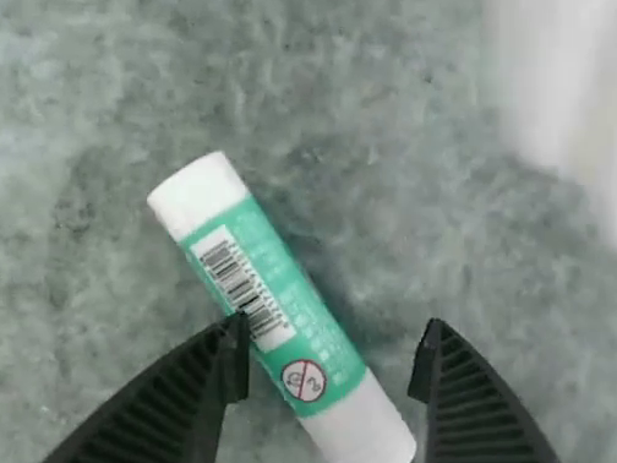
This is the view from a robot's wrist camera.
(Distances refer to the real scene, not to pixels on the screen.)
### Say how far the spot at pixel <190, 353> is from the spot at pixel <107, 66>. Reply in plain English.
Approximately 71 millimeters.

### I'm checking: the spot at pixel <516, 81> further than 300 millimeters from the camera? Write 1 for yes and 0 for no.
0

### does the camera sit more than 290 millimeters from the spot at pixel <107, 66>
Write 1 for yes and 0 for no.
0

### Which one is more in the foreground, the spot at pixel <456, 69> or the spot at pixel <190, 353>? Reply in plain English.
It looks like the spot at pixel <190, 353> is nearer.

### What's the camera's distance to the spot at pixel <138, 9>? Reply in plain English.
Roughly 131 millimeters.

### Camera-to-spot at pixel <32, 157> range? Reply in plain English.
That's 131 millimeters.

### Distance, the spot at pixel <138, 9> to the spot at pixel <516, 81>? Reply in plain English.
Estimated: 92 millimeters.

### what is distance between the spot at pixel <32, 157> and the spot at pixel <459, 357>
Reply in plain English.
Approximately 107 millimeters.

